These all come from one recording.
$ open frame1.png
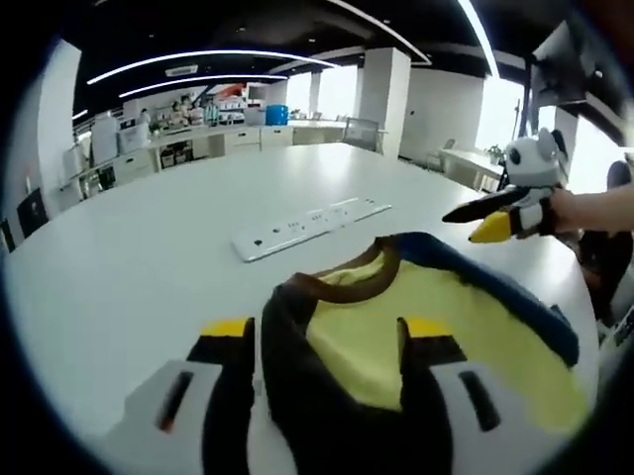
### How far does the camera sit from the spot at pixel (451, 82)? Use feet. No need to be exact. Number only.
10

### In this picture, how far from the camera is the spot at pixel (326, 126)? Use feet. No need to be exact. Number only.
9

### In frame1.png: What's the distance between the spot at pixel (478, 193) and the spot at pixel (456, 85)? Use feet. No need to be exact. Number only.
15

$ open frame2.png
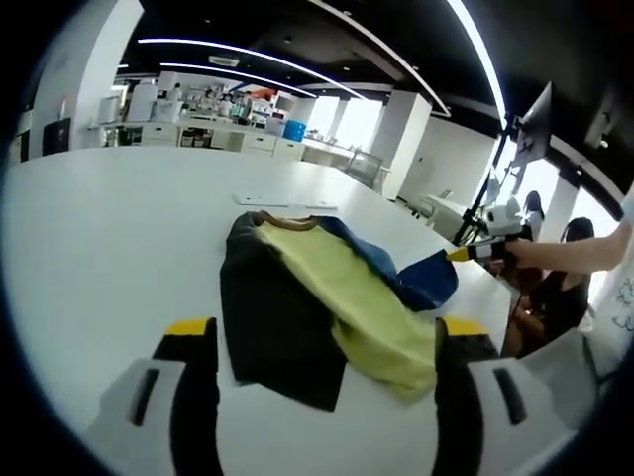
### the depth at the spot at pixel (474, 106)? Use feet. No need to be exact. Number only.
9

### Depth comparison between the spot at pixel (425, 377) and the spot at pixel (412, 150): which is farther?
spot at pixel (412, 150)

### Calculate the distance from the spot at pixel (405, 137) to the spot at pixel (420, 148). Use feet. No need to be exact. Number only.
3

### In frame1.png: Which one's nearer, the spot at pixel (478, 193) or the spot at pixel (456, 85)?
spot at pixel (478, 193)

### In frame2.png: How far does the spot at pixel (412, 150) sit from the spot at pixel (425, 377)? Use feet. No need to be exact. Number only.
16

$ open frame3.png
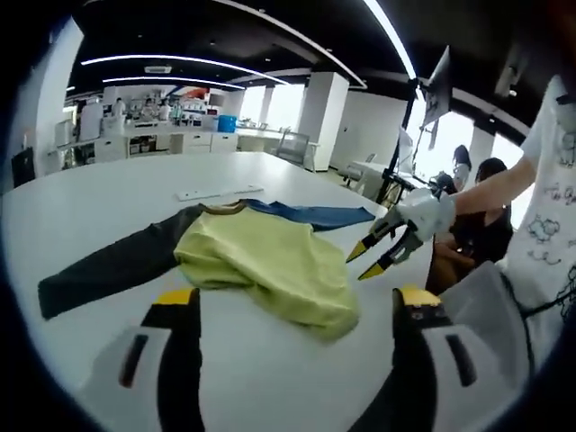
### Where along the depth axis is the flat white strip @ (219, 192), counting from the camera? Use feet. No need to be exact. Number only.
2

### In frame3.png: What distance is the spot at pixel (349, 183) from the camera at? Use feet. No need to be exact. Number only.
11

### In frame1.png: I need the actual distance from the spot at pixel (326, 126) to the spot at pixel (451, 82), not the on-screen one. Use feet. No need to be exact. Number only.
11

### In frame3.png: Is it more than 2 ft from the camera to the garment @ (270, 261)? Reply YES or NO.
NO

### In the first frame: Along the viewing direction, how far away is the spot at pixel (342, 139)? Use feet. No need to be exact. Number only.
9

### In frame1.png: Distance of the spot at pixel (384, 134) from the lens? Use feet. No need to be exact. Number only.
12

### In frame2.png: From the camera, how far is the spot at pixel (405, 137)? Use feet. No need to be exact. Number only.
13

